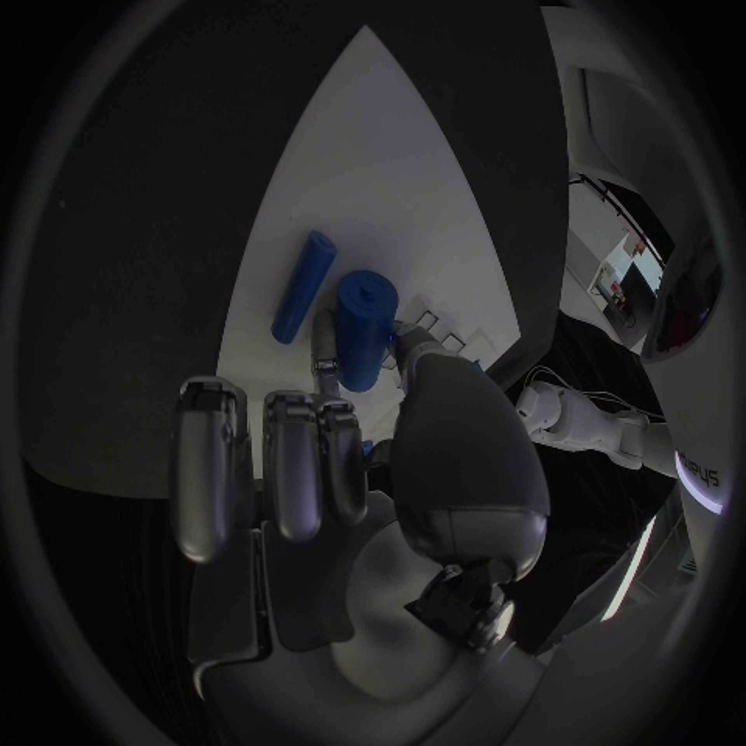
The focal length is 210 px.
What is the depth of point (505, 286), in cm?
18.7
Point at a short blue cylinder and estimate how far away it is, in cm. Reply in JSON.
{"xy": [364, 325], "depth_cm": 10.3}
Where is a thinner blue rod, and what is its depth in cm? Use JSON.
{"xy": [303, 286], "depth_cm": 9.1}
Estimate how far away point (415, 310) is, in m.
0.156
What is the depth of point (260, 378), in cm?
14.1
